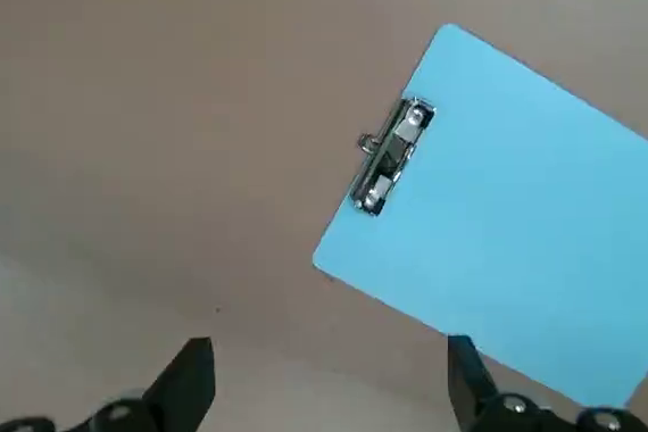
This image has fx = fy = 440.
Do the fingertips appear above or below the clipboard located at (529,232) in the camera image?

Below

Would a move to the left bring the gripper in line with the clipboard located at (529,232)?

No

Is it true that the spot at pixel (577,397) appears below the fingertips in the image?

Yes

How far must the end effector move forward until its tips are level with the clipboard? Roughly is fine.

Approximately 21 cm

